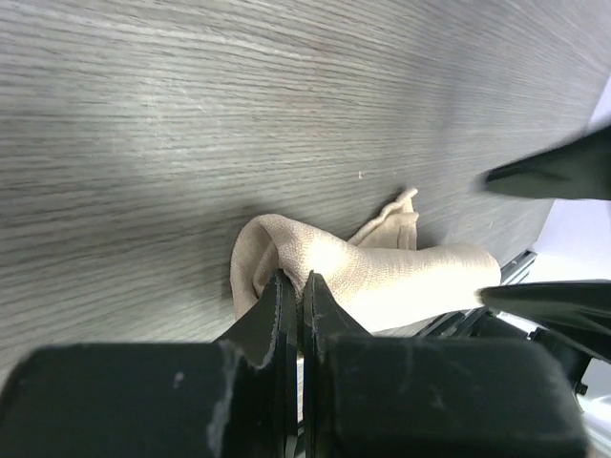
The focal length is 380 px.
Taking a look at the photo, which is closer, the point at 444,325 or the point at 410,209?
the point at 410,209

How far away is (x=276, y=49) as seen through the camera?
0.421 ft

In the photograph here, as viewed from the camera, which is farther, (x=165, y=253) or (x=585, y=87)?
(x=585, y=87)

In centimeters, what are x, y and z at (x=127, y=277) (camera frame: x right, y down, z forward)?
(-5.8, 1.5, 12.1)

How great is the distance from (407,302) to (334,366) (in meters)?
0.191

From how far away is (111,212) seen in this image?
109 mm

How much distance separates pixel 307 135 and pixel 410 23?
0.079 metres

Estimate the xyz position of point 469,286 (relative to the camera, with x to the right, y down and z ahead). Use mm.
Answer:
(114, 39, 262)

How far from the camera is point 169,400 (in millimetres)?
30

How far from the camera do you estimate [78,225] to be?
104 mm

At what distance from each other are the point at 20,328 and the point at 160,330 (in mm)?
45

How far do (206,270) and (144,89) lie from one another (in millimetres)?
68

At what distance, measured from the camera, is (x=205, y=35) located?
109 millimetres

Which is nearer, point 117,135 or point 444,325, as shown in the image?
point 117,135

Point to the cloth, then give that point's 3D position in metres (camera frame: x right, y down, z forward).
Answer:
(383,278), at (0.040, 0.024, 0.193)

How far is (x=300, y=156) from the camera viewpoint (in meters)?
0.157

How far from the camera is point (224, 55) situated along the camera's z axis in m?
0.116

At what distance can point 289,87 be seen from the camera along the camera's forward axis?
139 mm
